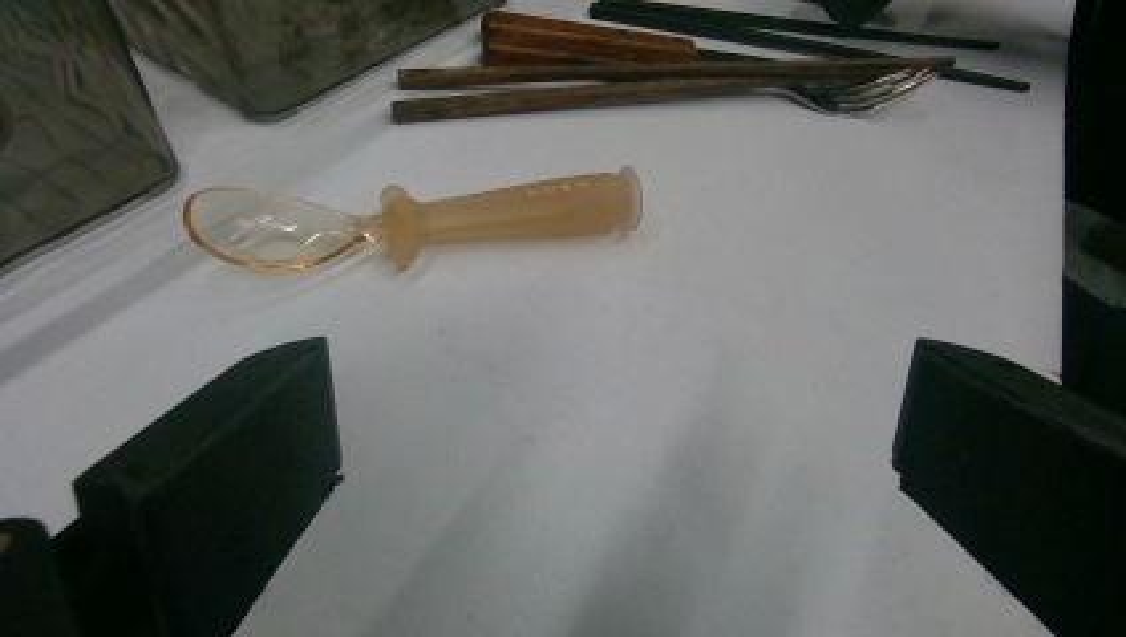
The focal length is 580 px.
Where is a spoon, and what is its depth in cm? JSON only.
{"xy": [264, 232], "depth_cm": 17.1}
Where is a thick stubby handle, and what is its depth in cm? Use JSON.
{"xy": [585, 205], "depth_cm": 18.4}
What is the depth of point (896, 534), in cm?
14.5
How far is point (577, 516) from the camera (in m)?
0.136
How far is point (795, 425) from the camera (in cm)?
16.0
